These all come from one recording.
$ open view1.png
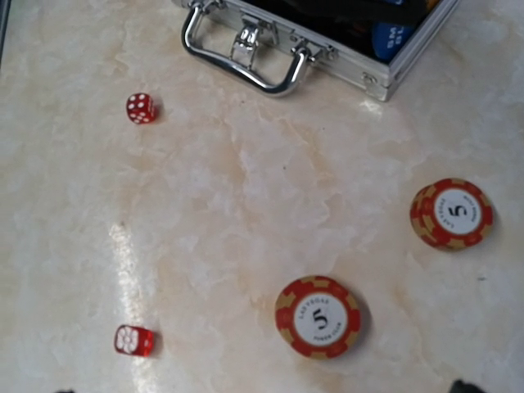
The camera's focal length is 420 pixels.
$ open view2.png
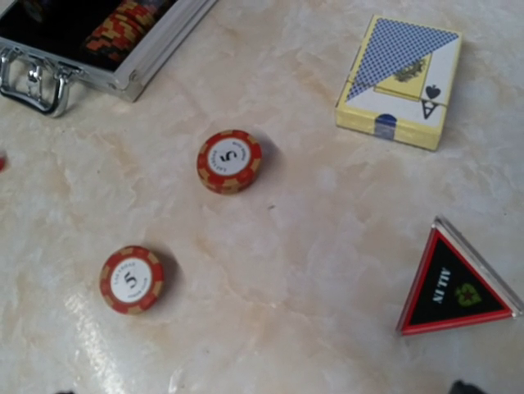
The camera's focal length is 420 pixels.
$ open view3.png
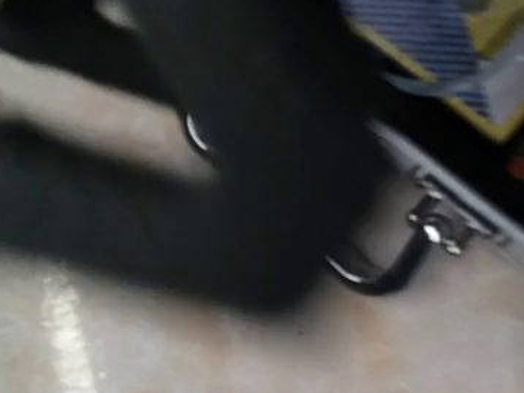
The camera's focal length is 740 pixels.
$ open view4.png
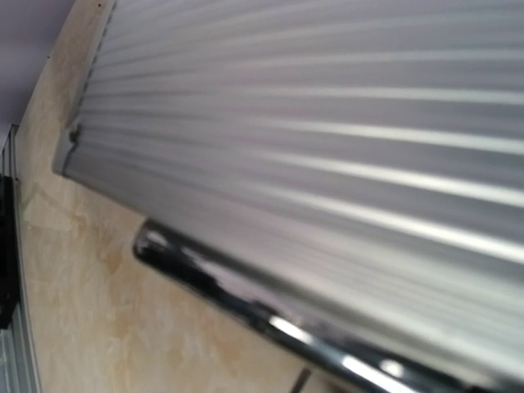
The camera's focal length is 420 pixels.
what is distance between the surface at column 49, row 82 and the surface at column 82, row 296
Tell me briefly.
Estimated: 0.301 m.
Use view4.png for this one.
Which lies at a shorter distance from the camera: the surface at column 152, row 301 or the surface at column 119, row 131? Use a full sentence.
It looks like the surface at column 119, row 131 is nearer.
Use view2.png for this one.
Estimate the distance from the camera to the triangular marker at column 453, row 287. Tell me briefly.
Close to 0.205 m.
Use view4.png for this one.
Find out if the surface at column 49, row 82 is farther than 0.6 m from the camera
no
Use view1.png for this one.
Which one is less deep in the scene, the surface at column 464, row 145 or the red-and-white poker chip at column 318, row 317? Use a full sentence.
The nearer one is the red-and-white poker chip at column 318, row 317.
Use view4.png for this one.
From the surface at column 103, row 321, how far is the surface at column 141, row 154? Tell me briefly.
Just about 0.159 m.
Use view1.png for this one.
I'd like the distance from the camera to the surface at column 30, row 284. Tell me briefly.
It's roughly 0.246 m from the lens.
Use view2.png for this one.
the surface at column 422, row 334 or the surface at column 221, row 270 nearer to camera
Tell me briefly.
The surface at column 422, row 334.
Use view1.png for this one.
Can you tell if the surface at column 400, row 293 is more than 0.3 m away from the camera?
no
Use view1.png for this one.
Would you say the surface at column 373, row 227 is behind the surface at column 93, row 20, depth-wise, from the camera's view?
no
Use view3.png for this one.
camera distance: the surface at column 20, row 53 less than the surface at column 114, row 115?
yes
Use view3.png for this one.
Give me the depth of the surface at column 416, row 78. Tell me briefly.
Its depth is about 0.226 m.
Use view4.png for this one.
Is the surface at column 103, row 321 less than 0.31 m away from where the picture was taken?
yes
